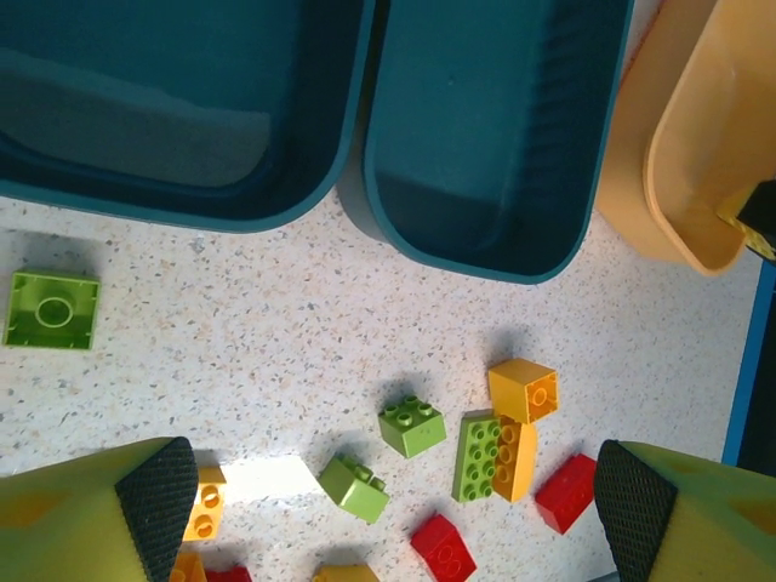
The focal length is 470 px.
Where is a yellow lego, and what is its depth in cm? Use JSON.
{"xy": [524, 387], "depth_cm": 32.4}
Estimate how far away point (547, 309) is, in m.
0.388
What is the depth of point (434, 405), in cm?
34.1
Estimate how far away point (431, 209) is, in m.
0.312
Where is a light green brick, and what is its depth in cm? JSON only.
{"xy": [352, 485], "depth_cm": 27.6}
